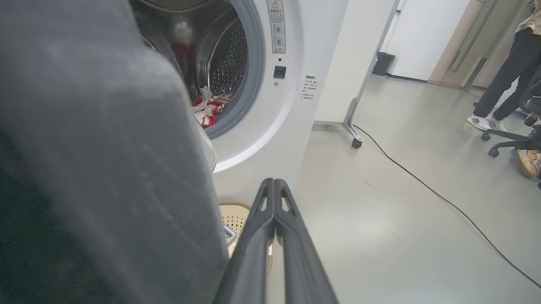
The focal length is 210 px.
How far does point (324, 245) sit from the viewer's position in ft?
2.040

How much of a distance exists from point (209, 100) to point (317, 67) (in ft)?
0.743

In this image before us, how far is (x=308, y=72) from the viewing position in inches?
14.24

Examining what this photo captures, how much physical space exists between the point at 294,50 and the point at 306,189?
0.551m

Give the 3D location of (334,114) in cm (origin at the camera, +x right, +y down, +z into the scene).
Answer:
(33.6, -25.2, 110.8)

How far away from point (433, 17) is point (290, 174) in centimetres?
304.1

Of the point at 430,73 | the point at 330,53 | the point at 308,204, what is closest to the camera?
the point at 330,53

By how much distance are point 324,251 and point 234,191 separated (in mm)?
330

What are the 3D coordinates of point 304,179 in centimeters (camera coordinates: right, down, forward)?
(13.6, 7.2, 83.9)

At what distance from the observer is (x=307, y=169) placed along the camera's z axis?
89.3 cm

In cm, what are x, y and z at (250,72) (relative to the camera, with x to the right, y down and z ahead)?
(-3.6, -15.3, 35.4)

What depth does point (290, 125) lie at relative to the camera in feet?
1.378

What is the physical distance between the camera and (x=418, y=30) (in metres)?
2.328

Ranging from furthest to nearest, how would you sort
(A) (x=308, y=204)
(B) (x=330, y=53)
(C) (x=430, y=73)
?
1. (C) (x=430, y=73)
2. (A) (x=308, y=204)
3. (B) (x=330, y=53)

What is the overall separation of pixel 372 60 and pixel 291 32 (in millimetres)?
823

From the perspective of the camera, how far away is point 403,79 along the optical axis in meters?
2.667

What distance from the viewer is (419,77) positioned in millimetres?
2666

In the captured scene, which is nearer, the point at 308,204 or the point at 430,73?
the point at 308,204

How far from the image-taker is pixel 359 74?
978 millimetres

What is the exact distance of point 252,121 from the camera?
406mm

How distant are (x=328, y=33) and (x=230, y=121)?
0.735 feet

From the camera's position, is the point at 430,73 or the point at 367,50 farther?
the point at 430,73
